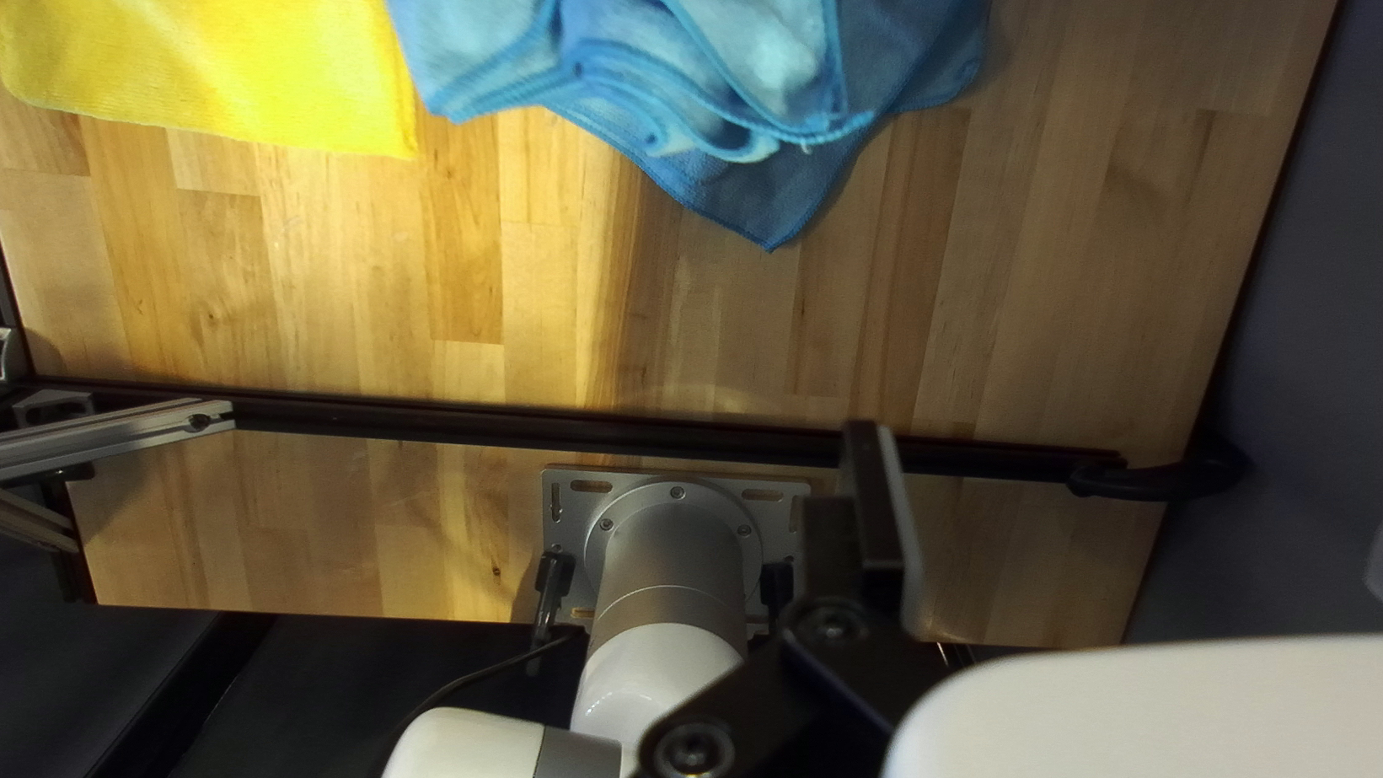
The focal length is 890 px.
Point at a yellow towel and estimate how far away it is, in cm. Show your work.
Location: (206, 64)
Endpoints: (2, 79), (410, 79)
Apparent size = 410 - 2 = 408 px
Physical size: about 21.1 cm
Depth = focal length * physical size / apparent size = 890 * 21.1 / 408 = 46.0 cm
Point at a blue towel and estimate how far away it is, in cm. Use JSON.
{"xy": [711, 76], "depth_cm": 48.7}
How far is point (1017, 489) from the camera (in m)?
0.64
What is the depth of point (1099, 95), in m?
0.54
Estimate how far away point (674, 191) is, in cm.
51.9
